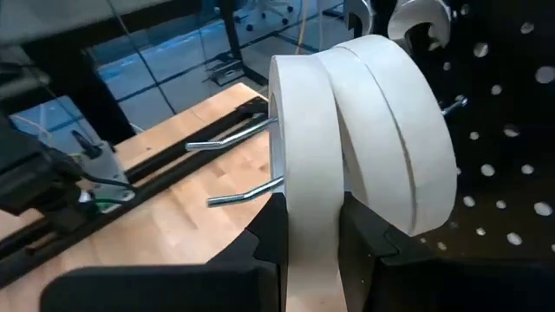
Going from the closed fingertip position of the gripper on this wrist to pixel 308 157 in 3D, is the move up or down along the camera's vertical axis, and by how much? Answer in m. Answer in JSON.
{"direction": "up", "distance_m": 0.018}

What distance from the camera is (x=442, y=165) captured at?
0.372ft

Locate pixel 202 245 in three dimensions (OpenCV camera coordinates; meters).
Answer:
(-0.112, 0.124, 0.391)

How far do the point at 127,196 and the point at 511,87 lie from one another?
0.49 meters

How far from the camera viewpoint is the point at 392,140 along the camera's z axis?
0.367ft

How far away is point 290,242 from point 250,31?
3.16 meters

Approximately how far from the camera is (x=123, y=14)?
608 millimetres

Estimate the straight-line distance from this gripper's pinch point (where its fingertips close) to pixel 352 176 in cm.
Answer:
2.1

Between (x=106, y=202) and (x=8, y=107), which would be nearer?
(x=106, y=202)

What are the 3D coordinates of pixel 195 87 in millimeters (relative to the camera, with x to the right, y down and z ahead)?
(-703, -554, 2251)

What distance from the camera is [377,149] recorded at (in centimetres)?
11.1

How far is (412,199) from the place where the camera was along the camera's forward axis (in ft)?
0.37

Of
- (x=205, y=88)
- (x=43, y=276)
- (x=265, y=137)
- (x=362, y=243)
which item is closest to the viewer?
(x=362, y=243)

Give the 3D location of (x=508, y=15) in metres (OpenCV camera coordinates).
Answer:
(0.095, -0.060, 0.118)

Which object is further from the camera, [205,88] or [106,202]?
[205,88]

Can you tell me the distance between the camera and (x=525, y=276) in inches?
1.36

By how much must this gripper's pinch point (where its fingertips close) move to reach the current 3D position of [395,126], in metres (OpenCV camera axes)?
(0.034, -0.031, 0.004)

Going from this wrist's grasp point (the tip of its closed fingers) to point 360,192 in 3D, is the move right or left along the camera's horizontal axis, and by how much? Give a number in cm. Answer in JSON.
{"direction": "right", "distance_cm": 2.1}

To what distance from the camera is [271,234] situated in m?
0.07

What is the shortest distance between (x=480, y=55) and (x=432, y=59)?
2.5 cm

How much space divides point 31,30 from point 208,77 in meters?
1.85

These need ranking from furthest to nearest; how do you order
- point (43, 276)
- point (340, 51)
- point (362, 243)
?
point (43, 276)
point (340, 51)
point (362, 243)

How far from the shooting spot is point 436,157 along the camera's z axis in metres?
0.11

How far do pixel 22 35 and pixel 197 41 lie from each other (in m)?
2.57

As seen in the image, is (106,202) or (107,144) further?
(107,144)

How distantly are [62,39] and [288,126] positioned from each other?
2.287 ft

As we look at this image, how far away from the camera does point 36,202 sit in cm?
36.3
